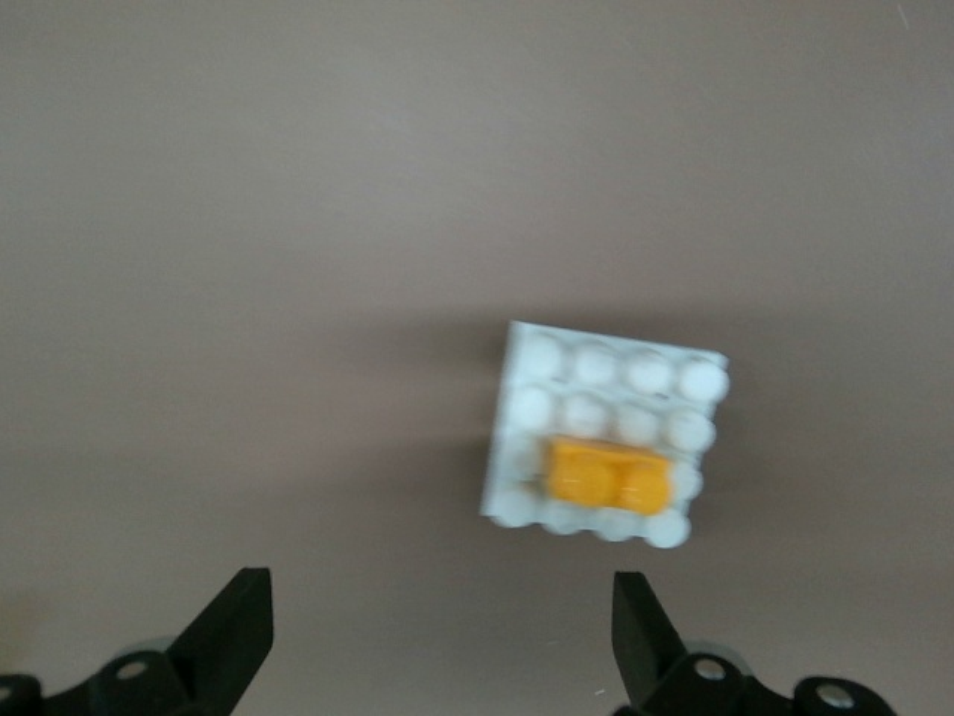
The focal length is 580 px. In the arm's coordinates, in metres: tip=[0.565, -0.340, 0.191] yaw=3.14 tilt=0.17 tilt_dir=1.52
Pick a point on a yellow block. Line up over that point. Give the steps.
Yellow block: at (591, 473)
Spot straight below the gripper: (467, 381)
Error right in the picture ≈ 0.067 m
Error up in the picture ≈ -0.037 m
Picture right, in the arm's axes = (cos(yaw), sin(yaw)) = (cos(3.14), sin(3.14)) = (-1.000, 0.002)
Picture up, in the arm's axes = (-sin(yaw), cos(yaw)) = (-0.002, -1.000)
Move = error right × picture right + error up × picture up = 0.067 × (-1.000, 0.002) + (-0.037) × (-0.002, -1.000) = (-0.067, 0.037) m
Goal = tip + move = (0.565, -0.340) + (-0.067, 0.037) = (0.498, -0.303) m
Distance to move = √((-0.067)² + 0.037²) = 0.077 m
Lined up already (within 0.02 m)? 0.077 ≥ 0.02, so no
